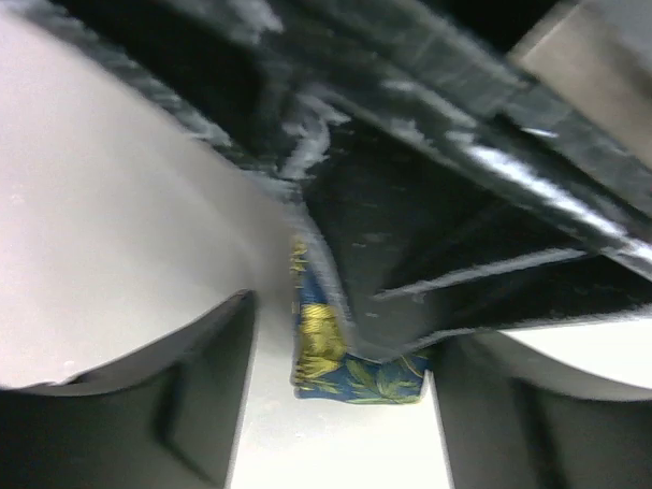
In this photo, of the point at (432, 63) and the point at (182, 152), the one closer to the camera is the point at (432, 63).
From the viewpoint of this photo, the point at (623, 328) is 16 cm away.
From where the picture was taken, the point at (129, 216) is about 15 cm away.
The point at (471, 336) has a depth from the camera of 10 cm.
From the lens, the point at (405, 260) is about 8 cm away.
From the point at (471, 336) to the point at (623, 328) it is 11 cm.
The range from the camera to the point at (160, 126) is 14 cm.
